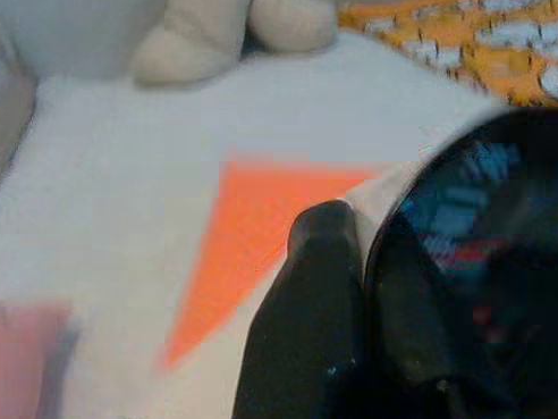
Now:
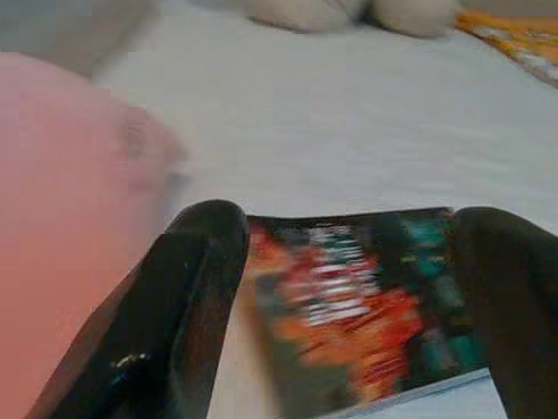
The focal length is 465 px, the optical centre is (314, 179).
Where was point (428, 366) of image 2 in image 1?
out of view
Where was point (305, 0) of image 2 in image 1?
[184, 53]
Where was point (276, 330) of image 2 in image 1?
out of view
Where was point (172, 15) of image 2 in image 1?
[57, 105]
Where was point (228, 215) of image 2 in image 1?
on the gripper
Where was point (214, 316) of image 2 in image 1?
on the gripper
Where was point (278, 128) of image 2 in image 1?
[166, 224]
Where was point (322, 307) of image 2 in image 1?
out of view
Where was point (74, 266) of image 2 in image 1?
out of view
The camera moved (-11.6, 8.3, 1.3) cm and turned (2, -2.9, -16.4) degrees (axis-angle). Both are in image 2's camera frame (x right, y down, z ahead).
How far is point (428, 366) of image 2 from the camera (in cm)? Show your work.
Match in image 1: out of view, so can't triangulate
Depth by eye ≈ 26.2 cm
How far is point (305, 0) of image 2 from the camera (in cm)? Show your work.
Match in image 1: (184, 53)
Lens distortion: small
Corrected for the turn = (184, 53) rotated by (-2, 2.9, 16.4) degrees = (247, 44)
Parallax in x = 247 - 305 = -58 px
Pixels from centre = 247 - 314 = -67 px
Depth = (focal length × move right - pixels from centre × move ahead) / parallax = (465 × (-11.6) - (-67) × 1.3) / (-58) = (-5394 - (-87.1)) / (-58) = -5306.9 / (-58) = 91.5 cm
